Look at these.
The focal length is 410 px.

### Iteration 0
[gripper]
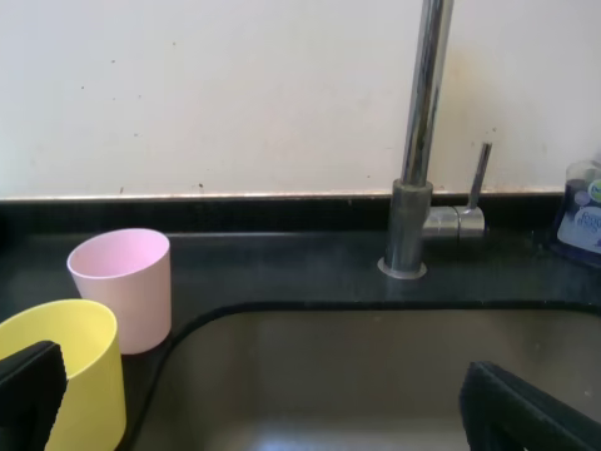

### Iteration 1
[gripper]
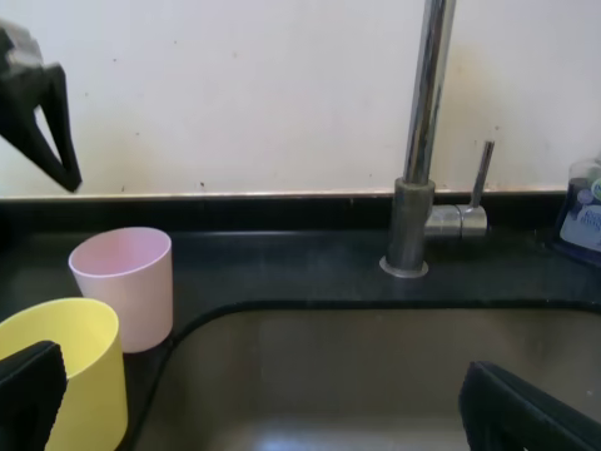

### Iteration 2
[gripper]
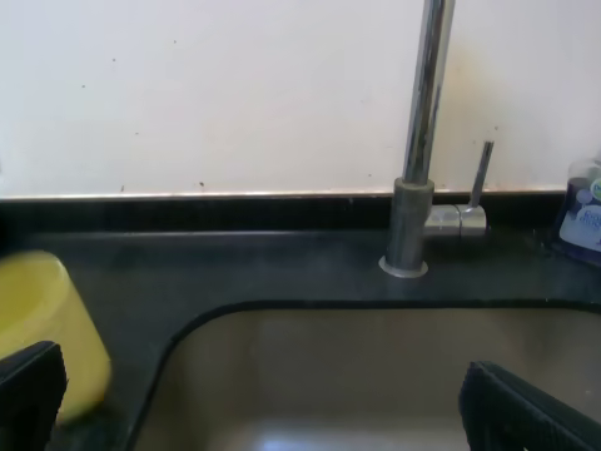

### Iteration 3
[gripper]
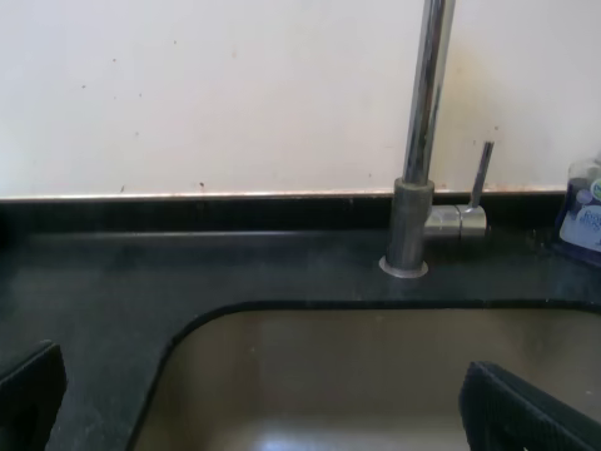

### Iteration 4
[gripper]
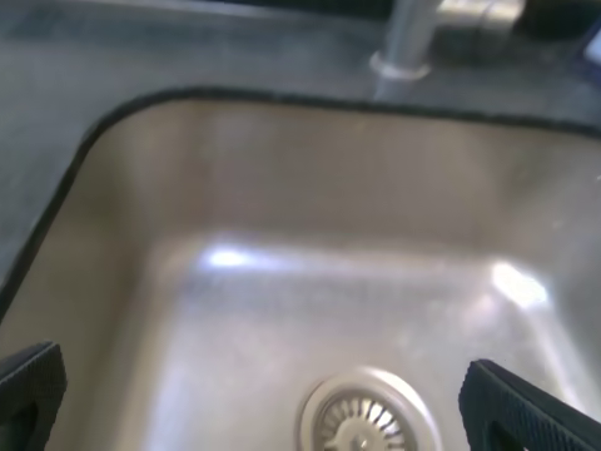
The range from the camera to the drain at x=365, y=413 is 351 millimetres.
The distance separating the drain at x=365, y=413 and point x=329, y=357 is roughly 54 millimetres.
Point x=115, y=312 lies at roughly 306 millimetres from the camera.
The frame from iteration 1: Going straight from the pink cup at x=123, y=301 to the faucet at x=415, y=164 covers 283 millimetres.
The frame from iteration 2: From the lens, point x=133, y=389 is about 287 millimetres away.
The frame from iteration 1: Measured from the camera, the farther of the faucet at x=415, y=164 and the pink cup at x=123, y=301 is the faucet.
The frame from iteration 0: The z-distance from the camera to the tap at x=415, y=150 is 393 millimetres.
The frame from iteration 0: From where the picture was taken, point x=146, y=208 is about 485 millimetres away.
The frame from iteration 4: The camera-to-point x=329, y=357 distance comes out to 372 millimetres.
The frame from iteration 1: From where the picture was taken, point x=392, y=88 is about 458 millimetres away.
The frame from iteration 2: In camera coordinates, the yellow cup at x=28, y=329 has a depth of 198 millimetres.
